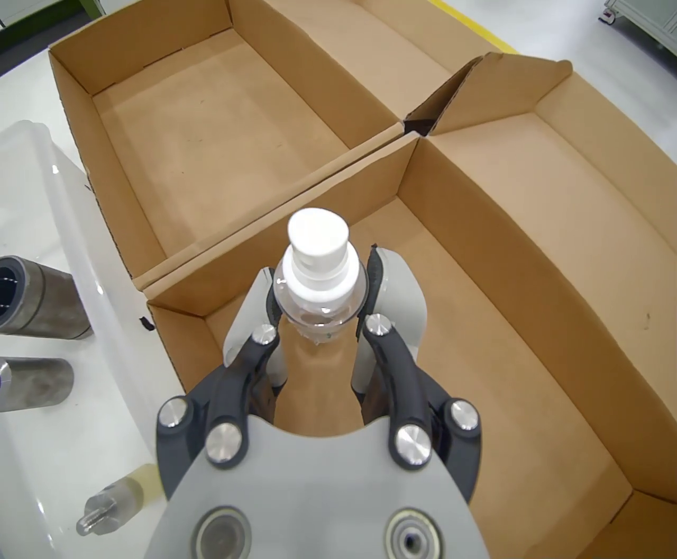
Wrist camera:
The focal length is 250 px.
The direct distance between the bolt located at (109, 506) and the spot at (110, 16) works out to 42.8 centimeters.
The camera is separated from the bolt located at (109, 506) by 12.6 centimeters.
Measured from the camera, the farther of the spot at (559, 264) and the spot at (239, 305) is the spot at (239, 305).
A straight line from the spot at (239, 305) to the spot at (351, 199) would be 12.3 centimeters long.
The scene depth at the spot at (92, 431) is 17.8 centimeters.
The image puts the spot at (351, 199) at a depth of 19.1 centimeters.
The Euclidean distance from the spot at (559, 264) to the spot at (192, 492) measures 20.0 centimeters.
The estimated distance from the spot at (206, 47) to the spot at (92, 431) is 42.2 centimeters.
